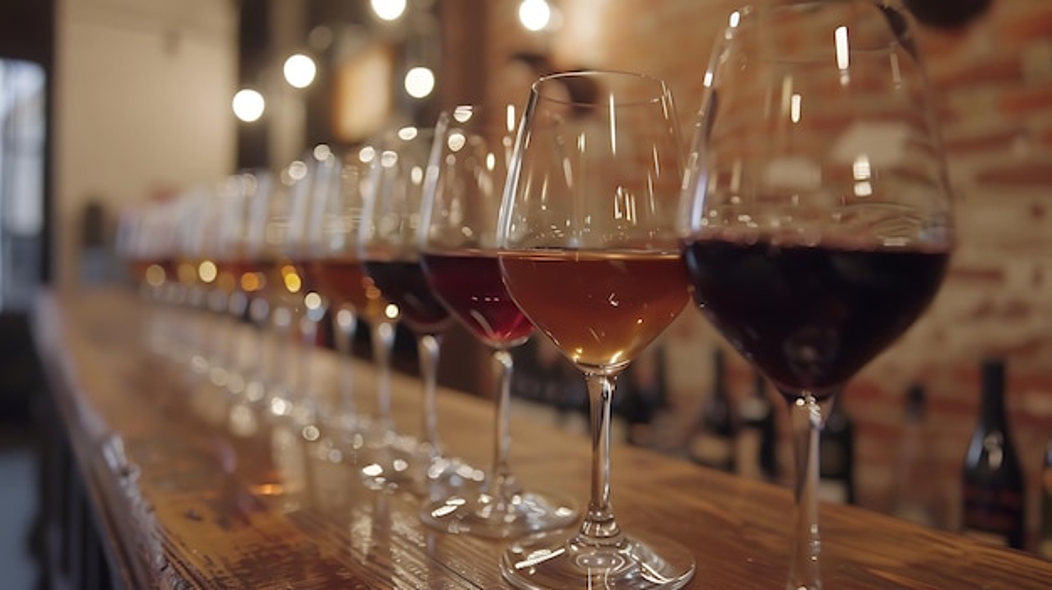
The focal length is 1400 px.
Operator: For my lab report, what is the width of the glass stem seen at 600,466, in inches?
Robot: 0.3 inches
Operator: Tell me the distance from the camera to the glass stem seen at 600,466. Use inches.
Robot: 26.6 inches
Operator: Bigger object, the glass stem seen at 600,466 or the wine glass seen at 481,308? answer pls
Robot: the wine glass
